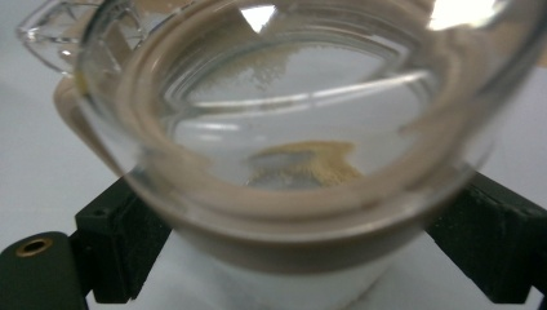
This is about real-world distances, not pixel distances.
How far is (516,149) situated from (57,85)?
1.059ft

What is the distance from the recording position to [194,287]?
0.127 meters

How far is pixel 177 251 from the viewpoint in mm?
132

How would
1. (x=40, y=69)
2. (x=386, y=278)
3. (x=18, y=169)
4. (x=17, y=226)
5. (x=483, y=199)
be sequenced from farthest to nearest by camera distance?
(x=40, y=69) → (x=18, y=169) → (x=17, y=226) → (x=386, y=278) → (x=483, y=199)

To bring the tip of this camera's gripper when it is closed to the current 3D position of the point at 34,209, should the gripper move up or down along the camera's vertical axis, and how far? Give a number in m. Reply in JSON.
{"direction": "down", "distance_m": 0.026}

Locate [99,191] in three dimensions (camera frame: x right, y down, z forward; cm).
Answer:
(-10.2, 2.2, 16.4)

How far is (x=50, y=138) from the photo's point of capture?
0.640 feet

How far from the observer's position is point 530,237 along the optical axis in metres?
0.060

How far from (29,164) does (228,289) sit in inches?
6.38

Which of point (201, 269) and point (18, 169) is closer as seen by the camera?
point (201, 269)

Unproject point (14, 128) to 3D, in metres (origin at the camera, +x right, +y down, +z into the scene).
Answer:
(-0.191, -0.019, 0.206)

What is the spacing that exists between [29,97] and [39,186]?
0.101 meters

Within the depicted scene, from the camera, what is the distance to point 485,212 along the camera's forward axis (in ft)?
0.216

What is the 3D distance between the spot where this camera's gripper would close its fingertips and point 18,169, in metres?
0.188

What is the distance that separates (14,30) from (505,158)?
44.5 centimetres

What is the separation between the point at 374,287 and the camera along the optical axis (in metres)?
0.111

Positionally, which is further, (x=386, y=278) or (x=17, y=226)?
(x=17, y=226)

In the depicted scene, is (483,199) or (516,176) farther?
(516,176)

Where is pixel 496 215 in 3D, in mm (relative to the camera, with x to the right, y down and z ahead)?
(51, 14, 64)

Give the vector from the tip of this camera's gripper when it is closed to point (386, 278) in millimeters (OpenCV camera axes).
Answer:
(39, 46, 5)

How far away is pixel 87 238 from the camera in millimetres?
63

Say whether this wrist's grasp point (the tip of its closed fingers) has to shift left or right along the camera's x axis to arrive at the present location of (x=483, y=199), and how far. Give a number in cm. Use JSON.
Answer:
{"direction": "right", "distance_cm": 4.2}

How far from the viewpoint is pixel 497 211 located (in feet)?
0.209

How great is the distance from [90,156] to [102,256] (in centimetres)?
14.2

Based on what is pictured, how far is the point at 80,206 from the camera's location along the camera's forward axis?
0.160m

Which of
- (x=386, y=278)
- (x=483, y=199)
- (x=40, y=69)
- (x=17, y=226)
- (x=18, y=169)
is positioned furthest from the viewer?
(x=40, y=69)
